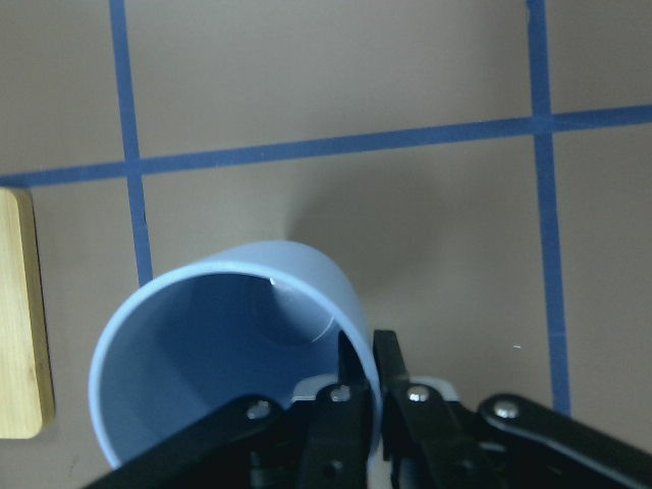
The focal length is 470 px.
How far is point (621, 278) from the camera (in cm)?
24.4
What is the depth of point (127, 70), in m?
0.273
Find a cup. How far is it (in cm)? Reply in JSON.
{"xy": [195, 346], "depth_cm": 18.3}
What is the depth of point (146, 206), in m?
0.273
